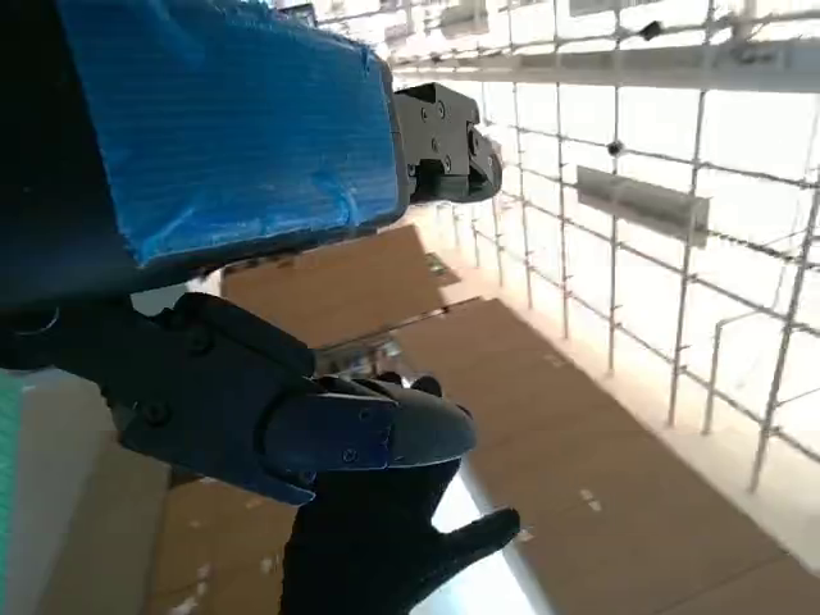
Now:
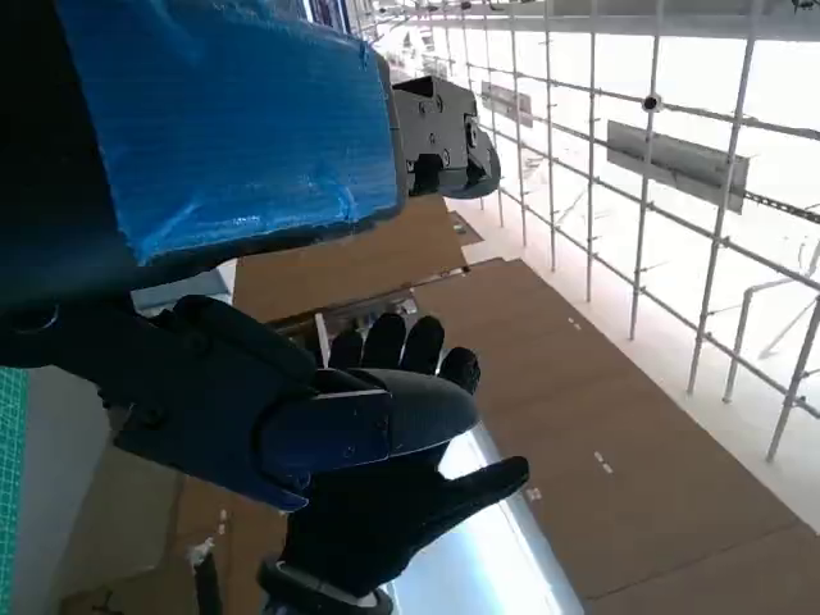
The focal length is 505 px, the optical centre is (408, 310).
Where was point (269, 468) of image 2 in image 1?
on the gripper
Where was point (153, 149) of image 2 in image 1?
on the gripper
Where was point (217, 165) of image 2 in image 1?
on the gripper
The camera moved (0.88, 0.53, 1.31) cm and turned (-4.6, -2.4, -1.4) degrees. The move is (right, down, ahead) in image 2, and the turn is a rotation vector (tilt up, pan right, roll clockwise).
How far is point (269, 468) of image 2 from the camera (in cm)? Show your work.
Match in image 1: it moves with the camera, so can't triangulate
Estimated depth: about 8.3 cm
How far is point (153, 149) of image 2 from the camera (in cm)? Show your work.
Match in image 1: it moves with the camera, so can't triangulate
Estimated depth: about 5.2 cm
